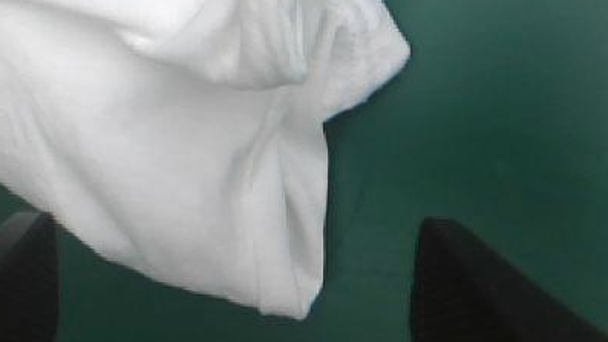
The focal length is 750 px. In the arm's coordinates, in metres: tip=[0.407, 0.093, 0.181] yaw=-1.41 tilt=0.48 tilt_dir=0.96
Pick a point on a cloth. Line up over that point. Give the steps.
Cloth: pixel (97, 6)
Going straight down, the gripper lands at: (354, 175)
Gap right in the picture ~ -0.048 m
Gap up in the picture ~ 0.044 m
Picture right, in the arm's axes = (cos(yaw), sin(yaw)) = (cos(-1.41), sin(-1.41)) = (0.160, -0.987)
Picture up, in the arm's axes = (-sin(yaw), cos(yaw)) = (0.987, 0.160)
Move = gap right * picture right + gap up * picture up = -0.048 * (0.160, -0.987) + 0.044 * (0.987, 0.160) = (0.036, 0.054) m
New position = tip + move = (0.407, 0.093) + (0.036, 0.054) = (0.443, 0.147) m
Distance to move = sqrt(0.036**2 + 0.054**2) = 0.065 m
Lined up to begin with (within 0.02 m)? 0.065 >= 0.02, so no
